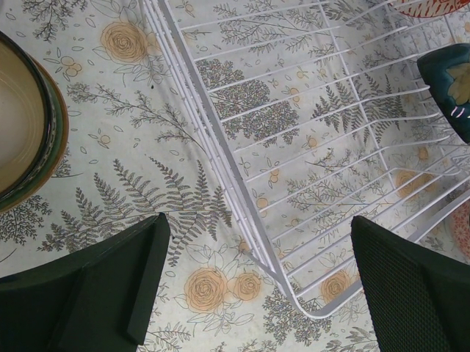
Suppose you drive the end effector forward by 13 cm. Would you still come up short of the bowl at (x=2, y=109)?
no
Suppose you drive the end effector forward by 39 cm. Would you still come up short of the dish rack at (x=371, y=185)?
no
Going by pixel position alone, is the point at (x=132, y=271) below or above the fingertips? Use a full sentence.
In the 2D image, the point at (x=132, y=271) is below the fingertips.
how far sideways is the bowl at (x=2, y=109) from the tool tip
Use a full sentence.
Lining my fingers up with the bowl at (x=2, y=109) takes a sideways move of 139 mm to the left.
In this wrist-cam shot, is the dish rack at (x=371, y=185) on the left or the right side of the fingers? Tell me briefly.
The dish rack at (x=371, y=185) lies to the gripper's right.
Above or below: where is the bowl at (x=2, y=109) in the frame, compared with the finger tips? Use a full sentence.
The bowl at (x=2, y=109) appears above the finger tips in the frame.
